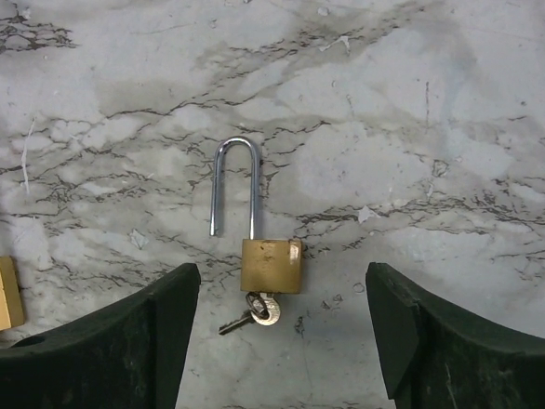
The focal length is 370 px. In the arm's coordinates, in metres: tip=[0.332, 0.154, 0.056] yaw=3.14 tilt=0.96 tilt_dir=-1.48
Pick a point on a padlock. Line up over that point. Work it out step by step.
Padlock: pixel (11, 307)
Spot straight below the gripper: (291, 266)
Error right in the image ≈ -0.154 m
Error up in the image ≈ -0.022 m
Image right, in the arm's axes = (cos(yaw), sin(yaw)) = (cos(3.14), sin(3.14)) = (-1.000, 0.002)
Image up, in the arm's axes = (-sin(yaw), cos(yaw)) = (-0.002, -1.000)
Move = error right * image right + error up * image up = -0.154 * (-1.000, 0.002) + (-0.022) * (-0.002, -1.000) = (0.154, 0.022) m
Goal = tip + move = (0.332, 0.154) + (0.154, 0.022) = (0.486, 0.176) m
Length of the move = sqrt(0.154^2 + 0.022^2) = 0.156 m
Already lined up (within 0.02 m)? 0.156 >= 0.02, so no
